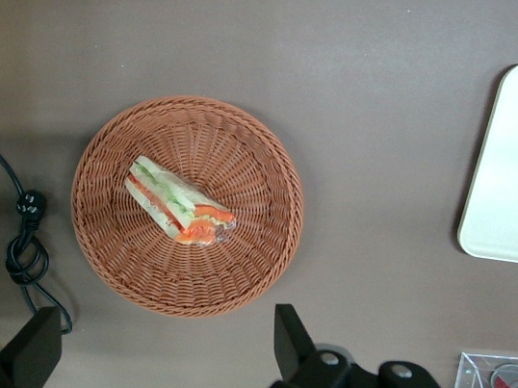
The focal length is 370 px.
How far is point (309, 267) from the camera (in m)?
0.536
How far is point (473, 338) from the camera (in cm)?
54.9
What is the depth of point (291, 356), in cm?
12.2
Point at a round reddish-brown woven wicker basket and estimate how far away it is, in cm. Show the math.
Location: (202, 138)
Opposite edges: (72, 206), (302, 206)
Span in the image = 302 - 72 = 230 px
Real span ≈ 29.0 cm
Distance = focal length * real span / span in the image = 370 * 29.0 / 230 = 46.7 cm
